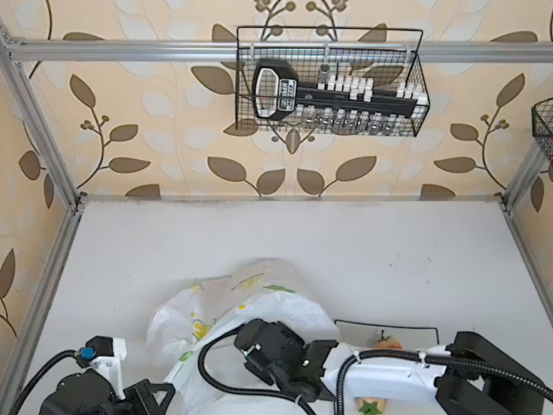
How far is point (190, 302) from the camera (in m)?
0.874
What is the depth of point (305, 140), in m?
1.125
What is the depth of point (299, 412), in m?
0.633
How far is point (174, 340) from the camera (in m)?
0.796
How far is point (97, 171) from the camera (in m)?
1.211
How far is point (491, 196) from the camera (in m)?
1.254
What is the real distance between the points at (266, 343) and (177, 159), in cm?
65.2
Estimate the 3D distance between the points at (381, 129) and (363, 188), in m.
0.345
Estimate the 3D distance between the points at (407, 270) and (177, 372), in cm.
62.0
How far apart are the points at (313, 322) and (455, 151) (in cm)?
61.7
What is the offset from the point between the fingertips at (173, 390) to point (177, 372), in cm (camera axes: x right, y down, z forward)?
0.4, -2.5, 1.2
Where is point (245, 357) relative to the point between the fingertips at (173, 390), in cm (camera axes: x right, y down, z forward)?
10.8, -5.1, -0.3
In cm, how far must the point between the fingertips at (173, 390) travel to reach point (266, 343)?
15.9
